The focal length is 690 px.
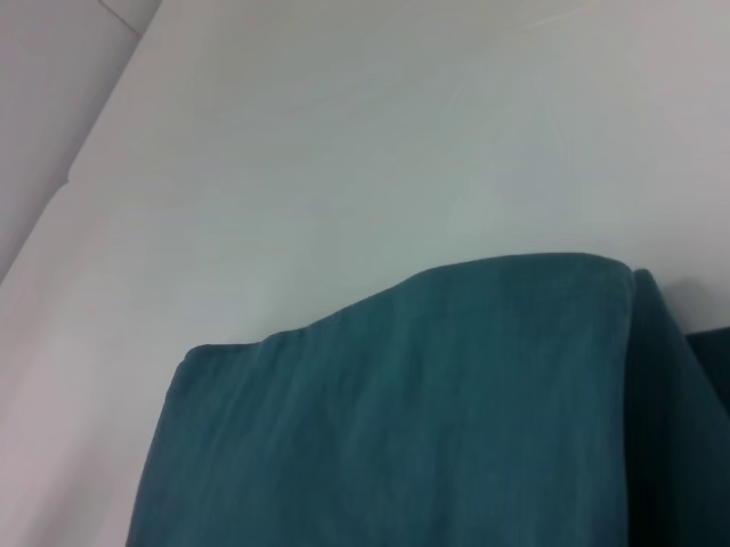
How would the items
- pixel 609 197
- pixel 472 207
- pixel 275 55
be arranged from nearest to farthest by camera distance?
pixel 609 197 < pixel 472 207 < pixel 275 55

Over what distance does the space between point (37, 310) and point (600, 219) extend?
1.746 ft

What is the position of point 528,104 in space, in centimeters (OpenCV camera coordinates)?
(7.6, -8.3, 33.5)

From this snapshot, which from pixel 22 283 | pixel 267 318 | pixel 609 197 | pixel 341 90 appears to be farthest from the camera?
pixel 22 283

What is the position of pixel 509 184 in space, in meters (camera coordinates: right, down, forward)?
(0.063, -0.042, 0.315)

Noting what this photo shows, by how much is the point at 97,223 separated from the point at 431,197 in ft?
1.339

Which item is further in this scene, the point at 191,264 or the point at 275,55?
the point at 275,55

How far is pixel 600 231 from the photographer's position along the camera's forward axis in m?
0.269

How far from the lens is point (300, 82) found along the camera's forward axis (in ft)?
1.672

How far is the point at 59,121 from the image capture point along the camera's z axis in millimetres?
799

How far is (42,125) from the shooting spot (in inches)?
30.90

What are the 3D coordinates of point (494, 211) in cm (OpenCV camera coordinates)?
(5.6, -2.9, 31.3)

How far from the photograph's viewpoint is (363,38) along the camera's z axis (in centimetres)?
48.1

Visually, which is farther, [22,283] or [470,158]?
[22,283]

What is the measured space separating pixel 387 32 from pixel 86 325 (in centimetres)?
31.9

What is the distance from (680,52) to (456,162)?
10.9cm

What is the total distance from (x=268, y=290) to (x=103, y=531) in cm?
16.3

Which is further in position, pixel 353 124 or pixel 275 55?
pixel 275 55

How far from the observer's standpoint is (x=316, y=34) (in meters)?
0.534

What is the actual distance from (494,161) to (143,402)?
260 millimetres

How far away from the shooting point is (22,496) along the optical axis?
0.475 metres

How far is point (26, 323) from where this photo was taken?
63.1 centimetres

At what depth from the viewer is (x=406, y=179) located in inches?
14.46
